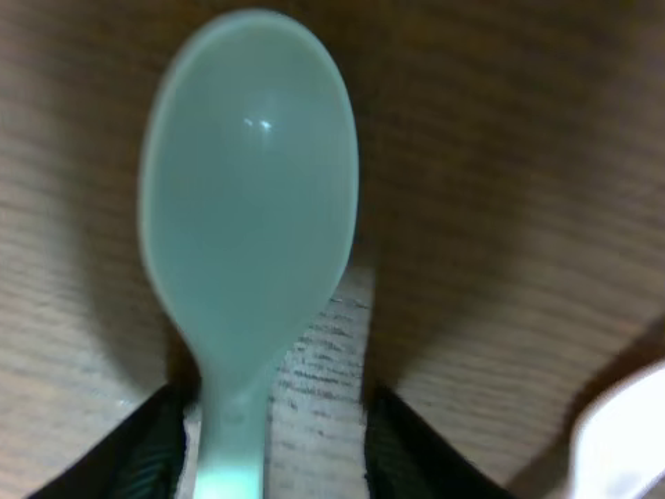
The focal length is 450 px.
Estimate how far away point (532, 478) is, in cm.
10.8
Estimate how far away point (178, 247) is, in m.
0.071
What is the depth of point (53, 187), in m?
0.076
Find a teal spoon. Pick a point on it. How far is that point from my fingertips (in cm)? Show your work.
Where the fingertips would meet: at (263, 408), depth ≈ 9.5 cm
Teal spoon: at (247, 209), depth ≈ 6.9 cm
Forward = object depth − fingertip depth = 6.9 − 9.5 = -2.6 cm
Right of the fingertips ≈ -0.2 cm
Down from the fingertips ≈ -4.0 cm
Total distance = √(forward² + right² + down²) = √((-2.6)² + (-0.2)² + (-4.0)²) = 4.8 cm
